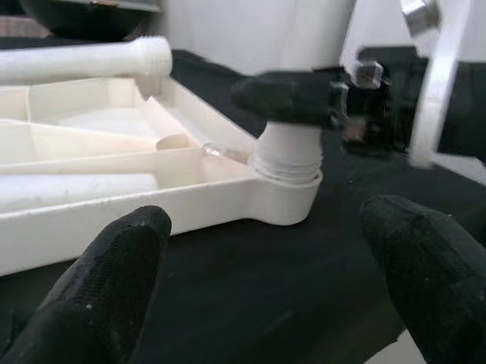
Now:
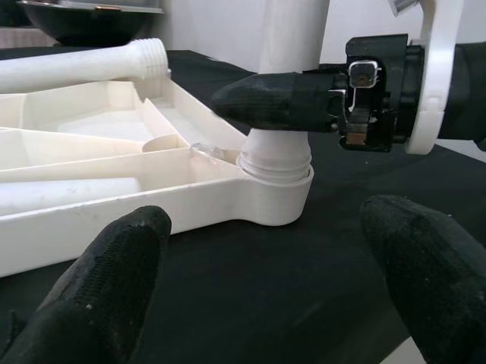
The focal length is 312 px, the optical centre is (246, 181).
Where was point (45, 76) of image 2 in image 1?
[48, 69]
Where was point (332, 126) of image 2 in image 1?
moved
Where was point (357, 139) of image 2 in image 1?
moved
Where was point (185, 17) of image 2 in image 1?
[183, 16]
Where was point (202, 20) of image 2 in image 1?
[200, 21]
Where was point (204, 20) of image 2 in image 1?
[202, 20]
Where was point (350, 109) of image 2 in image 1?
moved
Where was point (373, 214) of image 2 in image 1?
on the gripper
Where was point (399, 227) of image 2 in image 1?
on the gripper
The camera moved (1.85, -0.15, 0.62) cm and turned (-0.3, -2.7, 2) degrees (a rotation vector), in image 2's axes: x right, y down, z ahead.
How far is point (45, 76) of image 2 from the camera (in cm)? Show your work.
Same point in image 1: (48, 69)
Lens distortion: small
With the camera's turn undone = (48, 69) rotated by (0.3, 2.7, -2) degrees = (64, 77)
Shift in x = 64 − 45 = 19 px
Pixels from centre = 64 − 246 = -182 px
Depth = (focal length × move right − pixels from centre × move ahead) / shift = (312 × 1.85 − (-182) × 0.62) / 19 = (577.2 − (-112.84)) / 19 = 690.04 / 19 = 36.3 cm
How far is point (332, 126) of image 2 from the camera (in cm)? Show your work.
Same point in image 1: it moved, so can't triangulate
Depth ≈ 16.8 cm
